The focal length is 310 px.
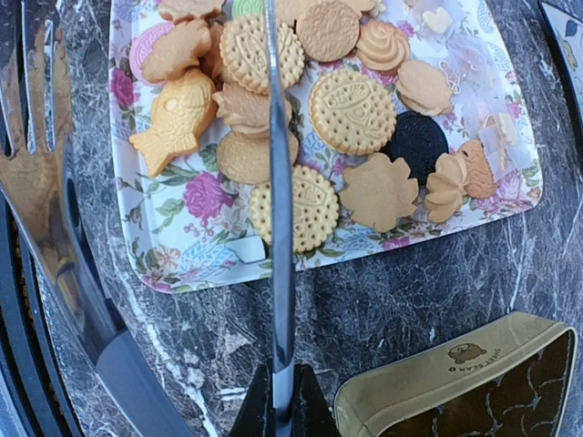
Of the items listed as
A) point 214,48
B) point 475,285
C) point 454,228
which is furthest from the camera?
point 475,285

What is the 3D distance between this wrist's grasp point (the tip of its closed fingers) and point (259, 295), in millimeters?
82

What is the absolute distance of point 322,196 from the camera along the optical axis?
165mm

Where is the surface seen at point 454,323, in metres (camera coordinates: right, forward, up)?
(0.122, 0.192, -0.075)

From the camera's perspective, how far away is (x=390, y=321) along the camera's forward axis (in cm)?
18.5

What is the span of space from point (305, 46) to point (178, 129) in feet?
0.28

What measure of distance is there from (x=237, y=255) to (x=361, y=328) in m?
0.09

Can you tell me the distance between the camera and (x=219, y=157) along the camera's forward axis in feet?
0.52

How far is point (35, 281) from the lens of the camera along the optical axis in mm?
155

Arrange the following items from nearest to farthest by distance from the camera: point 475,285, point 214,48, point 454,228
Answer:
point 214,48 → point 454,228 → point 475,285

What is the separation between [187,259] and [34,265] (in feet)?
0.36

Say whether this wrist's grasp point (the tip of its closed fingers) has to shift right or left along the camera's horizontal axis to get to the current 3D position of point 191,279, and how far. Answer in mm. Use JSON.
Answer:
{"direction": "left", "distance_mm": 48}

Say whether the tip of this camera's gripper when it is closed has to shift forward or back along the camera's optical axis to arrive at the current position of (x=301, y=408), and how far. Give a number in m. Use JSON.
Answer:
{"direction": "back", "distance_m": 0.025}

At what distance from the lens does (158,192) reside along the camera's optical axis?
0.17 meters

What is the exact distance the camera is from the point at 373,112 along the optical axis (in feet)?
0.51

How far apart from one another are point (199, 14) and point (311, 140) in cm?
10.0

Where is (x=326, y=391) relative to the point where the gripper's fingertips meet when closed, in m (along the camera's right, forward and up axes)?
(0.028, 0.085, -0.059)

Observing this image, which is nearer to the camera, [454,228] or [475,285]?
[454,228]

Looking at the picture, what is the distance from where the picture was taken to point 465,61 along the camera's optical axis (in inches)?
7.46

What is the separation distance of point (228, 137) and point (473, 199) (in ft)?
0.56

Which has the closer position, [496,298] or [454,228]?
[454,228]

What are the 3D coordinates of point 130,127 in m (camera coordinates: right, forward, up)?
(-0.088, 0.160, 0.053)

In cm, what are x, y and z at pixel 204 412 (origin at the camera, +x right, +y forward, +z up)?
(-5.0, 16.7, -12.3)

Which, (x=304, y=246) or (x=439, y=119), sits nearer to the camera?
(x=304, y=246)

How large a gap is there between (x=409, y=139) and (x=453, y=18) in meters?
0.14

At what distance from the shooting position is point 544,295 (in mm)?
208

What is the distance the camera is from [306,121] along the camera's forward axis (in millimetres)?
175
